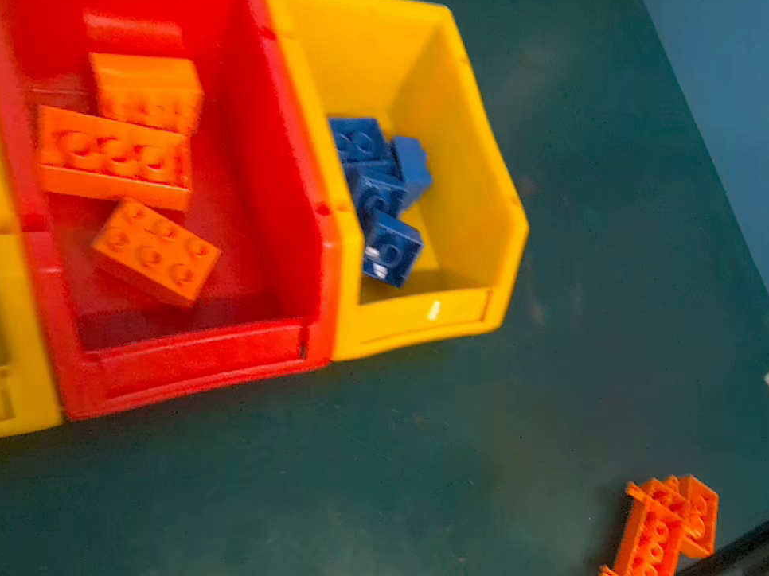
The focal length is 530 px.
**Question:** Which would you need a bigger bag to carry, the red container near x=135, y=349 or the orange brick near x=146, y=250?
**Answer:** The red container.

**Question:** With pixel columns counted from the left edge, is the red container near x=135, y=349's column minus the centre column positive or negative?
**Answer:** Negative.

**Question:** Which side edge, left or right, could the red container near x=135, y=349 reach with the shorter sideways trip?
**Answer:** Left.

